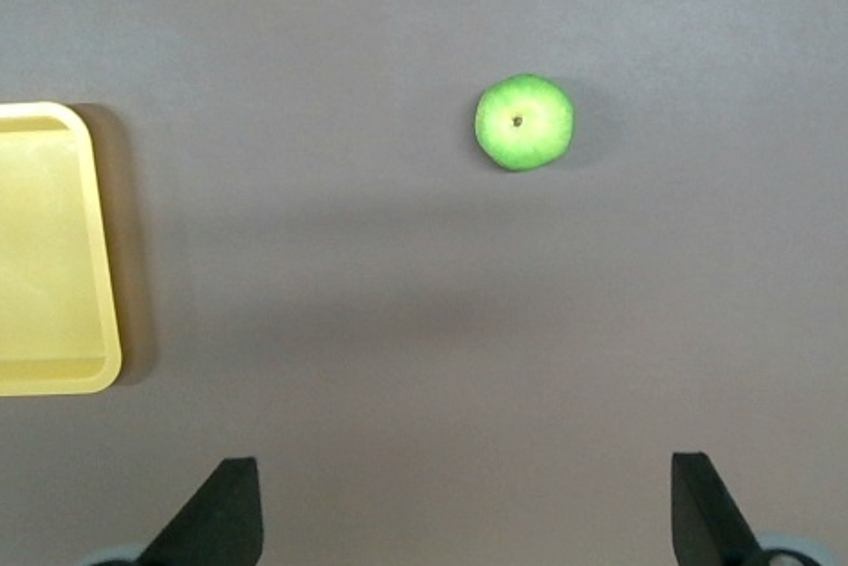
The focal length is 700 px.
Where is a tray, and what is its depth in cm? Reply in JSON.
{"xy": [24, 322], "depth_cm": 65.7}
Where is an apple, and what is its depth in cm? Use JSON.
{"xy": [527, 118], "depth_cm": 53.8}
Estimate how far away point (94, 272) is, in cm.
61.2
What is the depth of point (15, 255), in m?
0.646
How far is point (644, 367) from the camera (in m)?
0.628
